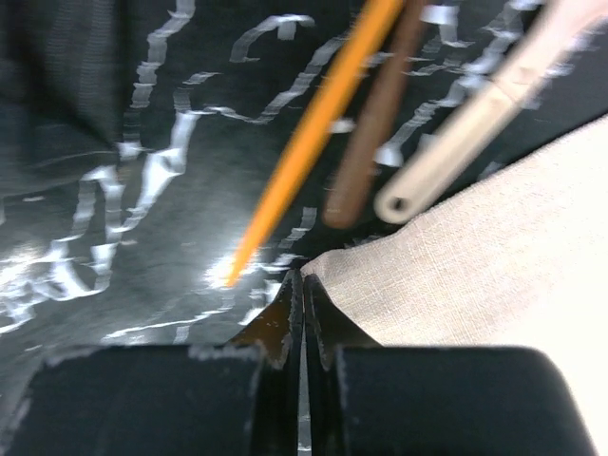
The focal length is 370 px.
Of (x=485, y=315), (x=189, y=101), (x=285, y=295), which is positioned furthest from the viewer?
(x=485, y=315)

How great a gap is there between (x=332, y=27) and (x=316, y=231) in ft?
0.240

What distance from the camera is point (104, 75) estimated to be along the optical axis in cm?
12.5

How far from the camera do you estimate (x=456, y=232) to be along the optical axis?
14.6 cm

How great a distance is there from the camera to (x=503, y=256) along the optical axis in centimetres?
14.8

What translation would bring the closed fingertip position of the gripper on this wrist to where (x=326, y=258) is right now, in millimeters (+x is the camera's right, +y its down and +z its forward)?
(9, -9, 2)

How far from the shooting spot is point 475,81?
0.130m

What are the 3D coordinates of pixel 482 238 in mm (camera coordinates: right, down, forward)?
(69, 3, 147)

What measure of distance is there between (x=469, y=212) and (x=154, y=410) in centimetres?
13.8

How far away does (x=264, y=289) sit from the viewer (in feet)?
0.514

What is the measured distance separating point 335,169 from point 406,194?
28 mm

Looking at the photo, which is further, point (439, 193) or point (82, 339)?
point (82, 339)

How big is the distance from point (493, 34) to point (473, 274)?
88mm

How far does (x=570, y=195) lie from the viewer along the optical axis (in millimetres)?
141

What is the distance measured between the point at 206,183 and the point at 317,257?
2.07 inches

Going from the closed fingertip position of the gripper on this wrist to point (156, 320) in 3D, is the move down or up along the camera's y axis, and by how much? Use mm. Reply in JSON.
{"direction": "down", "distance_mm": 19}

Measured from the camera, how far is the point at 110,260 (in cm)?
15.3

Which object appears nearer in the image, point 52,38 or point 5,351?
point 52,38

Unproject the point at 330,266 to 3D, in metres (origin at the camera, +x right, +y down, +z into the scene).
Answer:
(0.009, 0.014, 0.151)

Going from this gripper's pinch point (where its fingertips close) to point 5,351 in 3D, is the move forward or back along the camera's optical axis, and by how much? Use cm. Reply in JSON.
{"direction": "forward", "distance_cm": 1.9}

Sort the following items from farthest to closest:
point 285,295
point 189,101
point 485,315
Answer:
point 485,315
point 189,101
point 285,295

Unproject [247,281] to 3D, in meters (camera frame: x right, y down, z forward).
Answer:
(-0.025, 0.021, 0.156)

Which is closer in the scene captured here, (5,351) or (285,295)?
(285,295)

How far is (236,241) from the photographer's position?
0.150m

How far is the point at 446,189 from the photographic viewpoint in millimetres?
142

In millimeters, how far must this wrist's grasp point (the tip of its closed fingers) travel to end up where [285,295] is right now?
36

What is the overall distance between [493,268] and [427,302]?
0.030 metres
